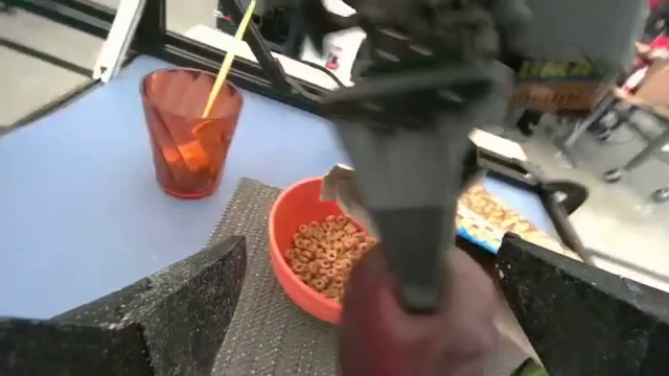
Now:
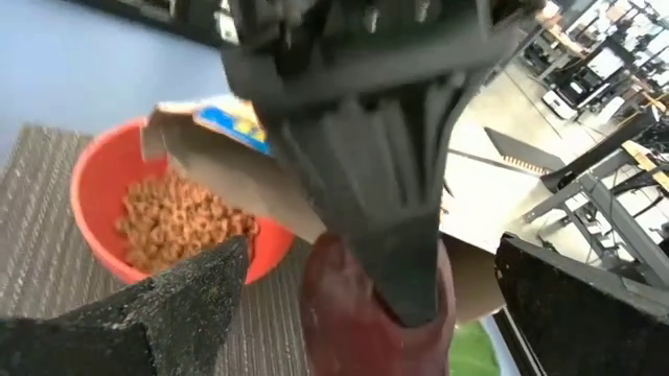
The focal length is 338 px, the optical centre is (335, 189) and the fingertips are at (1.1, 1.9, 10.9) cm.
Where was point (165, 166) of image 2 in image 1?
[334, 208]
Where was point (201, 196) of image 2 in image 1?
[350, 243]
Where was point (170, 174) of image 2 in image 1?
[329, 223]
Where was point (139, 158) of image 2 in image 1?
[316, 202]
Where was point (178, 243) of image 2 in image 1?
[326, 275]
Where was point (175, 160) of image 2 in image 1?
[341, 202]
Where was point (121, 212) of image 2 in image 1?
[291, 244]
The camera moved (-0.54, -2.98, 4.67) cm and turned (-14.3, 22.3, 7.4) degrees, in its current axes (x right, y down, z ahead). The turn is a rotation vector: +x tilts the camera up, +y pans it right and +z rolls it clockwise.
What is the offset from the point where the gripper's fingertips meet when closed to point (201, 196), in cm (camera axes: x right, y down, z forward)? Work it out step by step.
Same point in image 1: (350, 243)
Lens distortion: small
Corrected for the turn = (350, 243) rotated by (14.3, -22.3, -7.4) degrees = (215, 164)
Shift in y = 164 - 196 = -32 px
Pixels from centre = 164 - 189 = -25 px
Depth = (focal length * move down - pixels from centre * move ahead) / shift = (338 * (-2.98) - (-25) * 4.67) / (-32) = (-1007.24 - (-116.75)) / (-32) = -890.49 / (-32) = 27.8 cm
Right of the camera = (x - centre x) * depth / focal length = (201 - 335) * 27.8 / 338 = -11.0 cm
Down from the camera = (y - centre y) * depth / focal length = (196 - 189) * 27.8 / 338 = 0.6 cm
From the fingertips = (right, down, depth) - fingertips = (-11.0, 0.6, 27.8) - (1.1, 1.9, 10.9) = (-12.1, -1.3, 16.9) cm
If I closed now, would that point be between the fingertips? no
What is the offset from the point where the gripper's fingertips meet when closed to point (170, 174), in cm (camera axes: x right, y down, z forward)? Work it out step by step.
Same point in image 1: (329, 223)
Lens distortion: small
Corrected for the turn = (329, 223) rotated by (14.3, -22.3, -7.4) degrees = (188, 146)
Shift in y = 146 - 174 = -28 px
Pixels from centre = 146 - 189 = -43 px
Depth = (focal length * move down - pixels from centre * move ahead) / shift = (338 * (-2.98) - (-43) * 4.67) / (-28) = (-1007.24 - (-200.81)) / (-28) = -806.43 / (-28) = 28.8 cm
Right of the camera = (x - centre x) * depth / focal length = (170 - 335) * 28.8 / 338 = -14.1 cm
Down from the camera = (y - centre y) * depth / focal length = (174 - 189) * 28.8 / 338 = -1.3 cm
From the fingertips = (right, down, depth) - fingertips = (-14.1, -1.3, 28.8) - (1.1, 1.9, 10.9) = (-15.2, -3.2, 17.9) cm
If I closed now, would that point be between the fingertips? no
